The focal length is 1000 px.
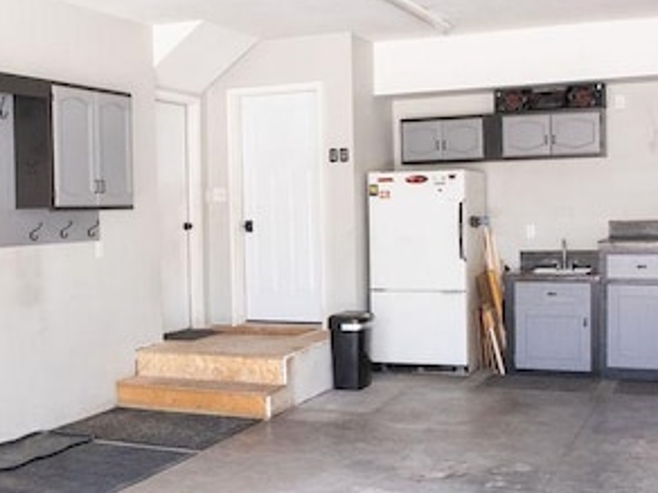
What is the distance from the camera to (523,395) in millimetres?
7359

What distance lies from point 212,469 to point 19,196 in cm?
203

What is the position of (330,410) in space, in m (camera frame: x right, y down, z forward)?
(0.00, 1.13, 6.84)

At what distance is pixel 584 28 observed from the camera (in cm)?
804

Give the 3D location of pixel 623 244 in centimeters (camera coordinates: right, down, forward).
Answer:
(225, -2, 788)

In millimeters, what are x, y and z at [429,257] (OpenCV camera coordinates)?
(793, 91, 8054)

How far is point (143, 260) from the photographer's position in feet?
23.5

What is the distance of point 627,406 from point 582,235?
1.99 meters

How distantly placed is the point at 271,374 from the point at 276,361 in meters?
0.10

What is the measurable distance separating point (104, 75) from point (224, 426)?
250 cm

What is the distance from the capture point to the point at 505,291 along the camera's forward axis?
8319mm

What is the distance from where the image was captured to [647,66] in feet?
26.0

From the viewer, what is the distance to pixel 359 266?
8.22 metres

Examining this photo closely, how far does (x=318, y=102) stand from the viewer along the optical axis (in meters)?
8.21

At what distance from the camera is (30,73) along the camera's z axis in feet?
19.7

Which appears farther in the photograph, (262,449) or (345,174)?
(345,174)

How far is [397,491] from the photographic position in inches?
195

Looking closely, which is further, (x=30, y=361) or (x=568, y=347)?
(x=568, y=347)

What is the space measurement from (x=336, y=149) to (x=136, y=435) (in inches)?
122

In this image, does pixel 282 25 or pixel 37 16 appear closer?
pixel 37 16

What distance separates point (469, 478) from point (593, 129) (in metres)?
4.03
